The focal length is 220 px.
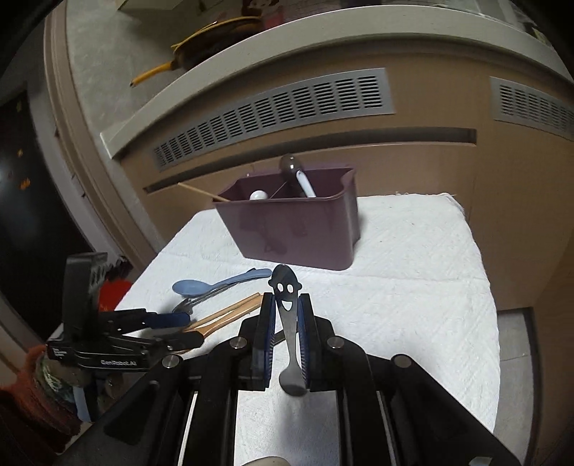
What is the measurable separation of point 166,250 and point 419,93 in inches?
23.12

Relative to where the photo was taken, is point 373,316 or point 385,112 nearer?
point 373,316

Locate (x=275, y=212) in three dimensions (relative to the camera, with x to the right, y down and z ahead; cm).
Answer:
(-1.1, -3.4, 24.6)

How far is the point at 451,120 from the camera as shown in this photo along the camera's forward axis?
0.785 feet

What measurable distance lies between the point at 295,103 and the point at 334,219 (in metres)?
0.24

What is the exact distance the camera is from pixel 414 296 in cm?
20.2

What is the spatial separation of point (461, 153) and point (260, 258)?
15.24 inches

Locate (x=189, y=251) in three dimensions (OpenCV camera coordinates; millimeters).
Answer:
(-194, 18, 416)

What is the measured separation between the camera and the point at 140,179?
591 millimetres

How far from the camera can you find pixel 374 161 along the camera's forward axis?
346 millimetres

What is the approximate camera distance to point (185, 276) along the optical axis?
35.7cm

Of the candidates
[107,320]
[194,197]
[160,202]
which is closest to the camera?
[107,320]

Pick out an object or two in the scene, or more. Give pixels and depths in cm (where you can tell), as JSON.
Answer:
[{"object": "white cloth", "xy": [413, 280], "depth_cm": 21.9}, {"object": "smiley-face handle", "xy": [287, 308]}, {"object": "maroon utensil caddy", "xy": [298, 226], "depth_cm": 24.6}]

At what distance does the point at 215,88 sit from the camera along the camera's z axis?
33.9cm

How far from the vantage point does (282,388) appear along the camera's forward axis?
0.17m

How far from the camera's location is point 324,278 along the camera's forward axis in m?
0.27

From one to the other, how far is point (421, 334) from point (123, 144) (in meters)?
0.78

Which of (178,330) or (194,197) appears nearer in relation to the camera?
(178,330)
